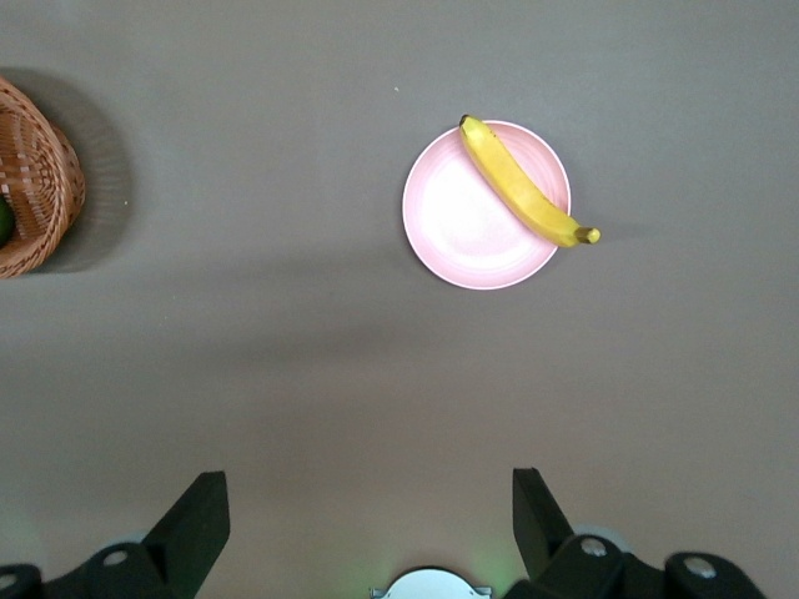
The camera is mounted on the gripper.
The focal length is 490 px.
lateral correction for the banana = right
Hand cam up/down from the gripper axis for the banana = up
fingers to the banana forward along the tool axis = 15.4 inches
